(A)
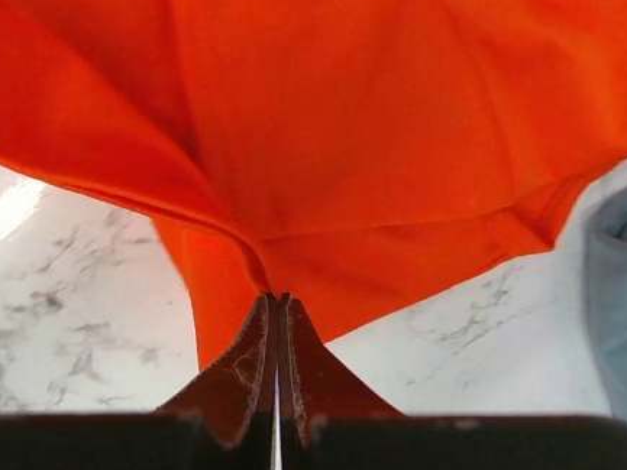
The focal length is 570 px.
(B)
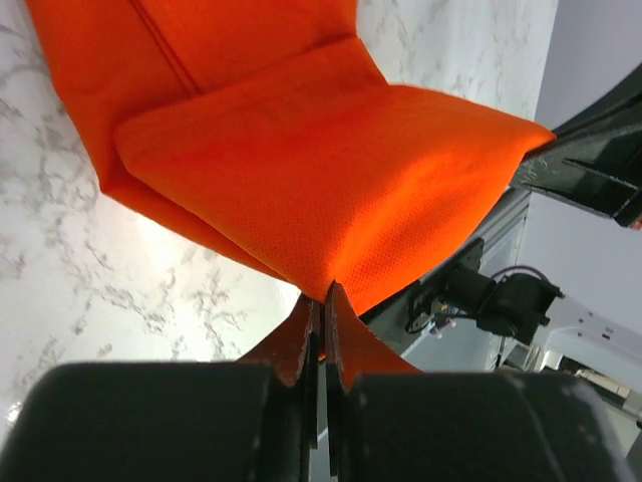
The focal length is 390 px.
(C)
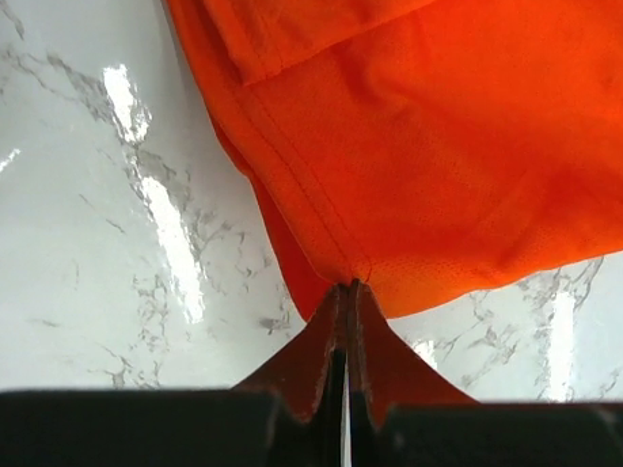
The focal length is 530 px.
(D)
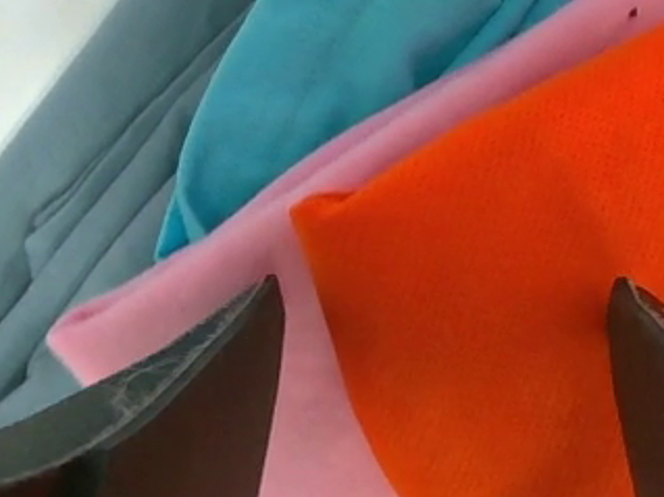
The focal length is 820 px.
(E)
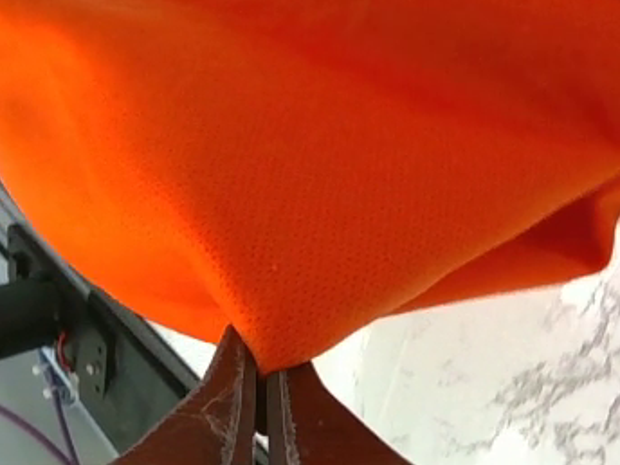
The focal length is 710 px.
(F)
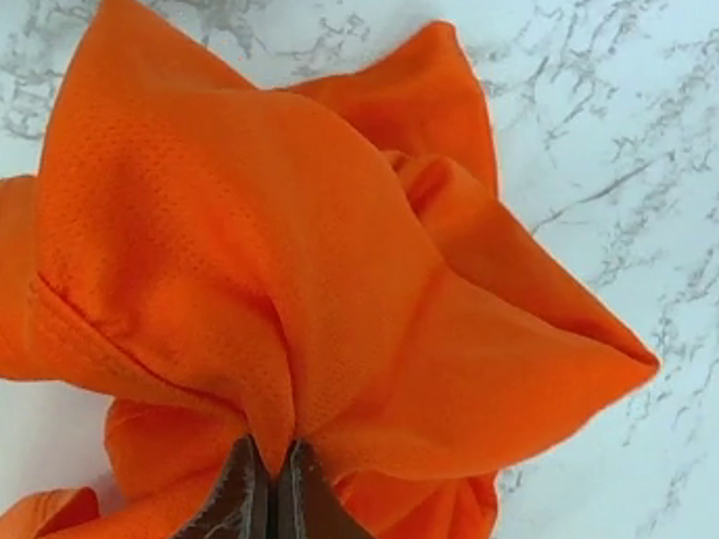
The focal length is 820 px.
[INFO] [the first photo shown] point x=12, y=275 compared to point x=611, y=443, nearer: Point x=611, y=443.
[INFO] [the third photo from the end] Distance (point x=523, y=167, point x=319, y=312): 4.8 cm.
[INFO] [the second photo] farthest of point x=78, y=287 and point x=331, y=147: Point x=78, y=287.
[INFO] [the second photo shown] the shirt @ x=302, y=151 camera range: 19.4 cm.
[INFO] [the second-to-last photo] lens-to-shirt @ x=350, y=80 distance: 18.2 cm.
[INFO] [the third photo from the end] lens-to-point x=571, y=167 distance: 15.4 cm.
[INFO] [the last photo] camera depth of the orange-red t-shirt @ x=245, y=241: 15.1 cm.
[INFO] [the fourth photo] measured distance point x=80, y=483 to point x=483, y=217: 9.5 cm.
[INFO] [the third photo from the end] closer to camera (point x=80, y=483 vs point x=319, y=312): Point x=80, y=483.
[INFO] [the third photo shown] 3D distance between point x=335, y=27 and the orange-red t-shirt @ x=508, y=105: 8.2 cm.
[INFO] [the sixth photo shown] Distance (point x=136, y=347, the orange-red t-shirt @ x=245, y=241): 2.8 cm.
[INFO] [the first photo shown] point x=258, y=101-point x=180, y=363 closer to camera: Point x=258, y=101.
